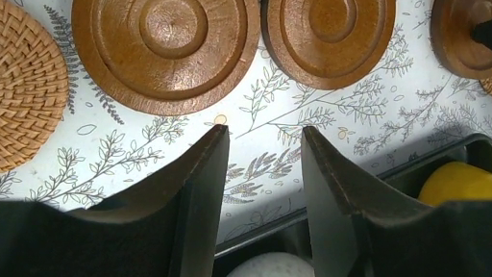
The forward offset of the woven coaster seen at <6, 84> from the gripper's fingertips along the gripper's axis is 4.2 cm.
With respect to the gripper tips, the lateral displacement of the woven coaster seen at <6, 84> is 13.4 cm to the left.
